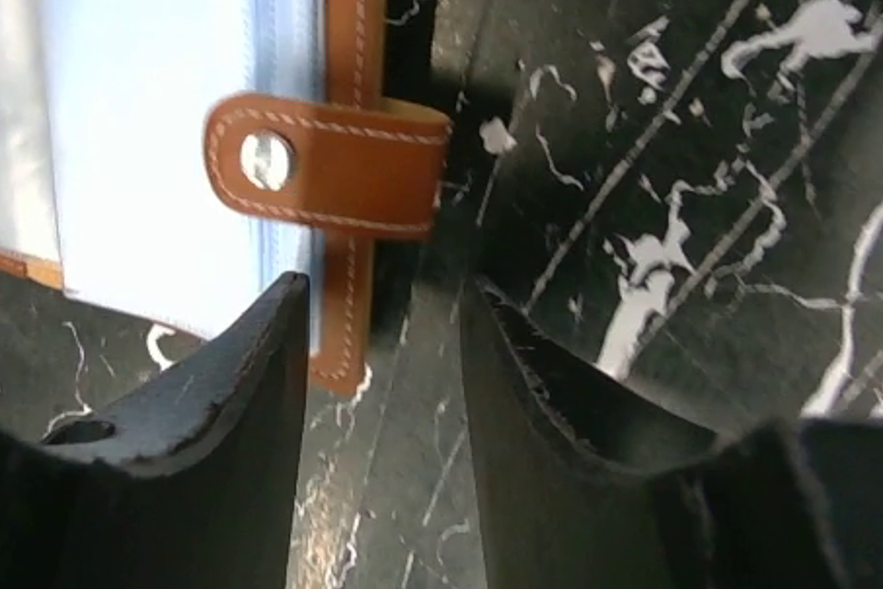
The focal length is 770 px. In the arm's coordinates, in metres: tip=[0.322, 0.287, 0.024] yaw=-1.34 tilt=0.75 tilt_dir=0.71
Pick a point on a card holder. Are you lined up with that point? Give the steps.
Card holder: at (369, 153)
Where the gripper would land if lowered straight down: (409, 280)
Offset right in the picture ≈ 0.005 m (measured in the arm's xy plane; from this camera angle, the point appears left of the landing spot)
Offset up in the picture ≈ 0.032 m
Picture right, in the arm's axes = (cos(yaw), sin(yaw)) = (cos(-1.34), sin(-1.34)) = (0.229, -0.973)
Picture up, in the arm's axes = (-sin(yaw), cos(yaw)) = (0.973, 0.229)
Move = offset right * picture right + offset up * picture up = 0.005 * (0.229, -0.973) + 0.032 * (0.973, 0.229) = (0.032, 0.002) m
New position = tip + move = (0.322, 0.287) + (0.032, 0.002) = (0.354, 0.289) m
Length of the move = sqrt(0.032^2 + 0.002^2) = 0.032 m
Lined up (within 0.02 m)? 0.032 >= 0.02, so no
